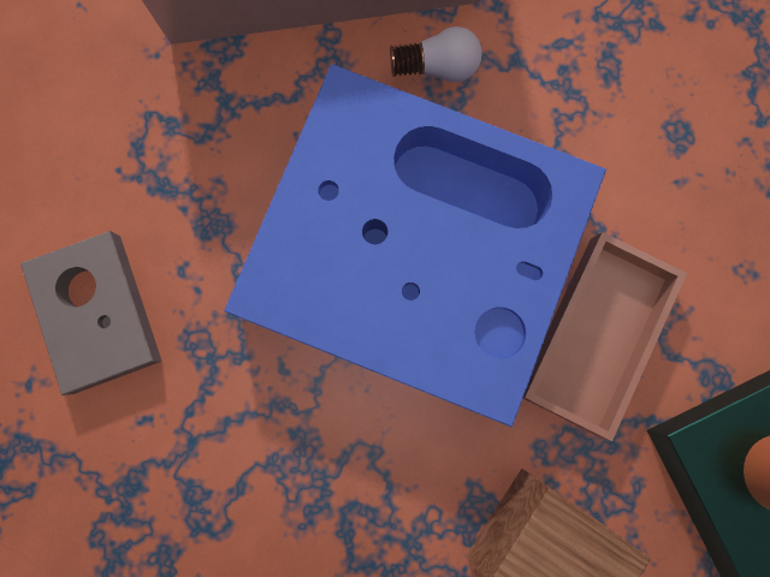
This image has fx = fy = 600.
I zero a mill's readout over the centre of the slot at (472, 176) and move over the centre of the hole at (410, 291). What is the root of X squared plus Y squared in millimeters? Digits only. 53
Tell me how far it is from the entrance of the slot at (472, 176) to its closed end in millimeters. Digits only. 23
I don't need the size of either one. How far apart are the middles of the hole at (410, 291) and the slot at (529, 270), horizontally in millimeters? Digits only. 48
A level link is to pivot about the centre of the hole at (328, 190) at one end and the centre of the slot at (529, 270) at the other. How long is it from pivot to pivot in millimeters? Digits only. 87
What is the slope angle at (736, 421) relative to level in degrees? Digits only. 0
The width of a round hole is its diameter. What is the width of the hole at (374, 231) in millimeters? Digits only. 10
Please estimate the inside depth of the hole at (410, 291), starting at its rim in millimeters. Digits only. 7
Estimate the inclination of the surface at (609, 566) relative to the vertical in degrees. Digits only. 90
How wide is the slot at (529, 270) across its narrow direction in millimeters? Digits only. 6
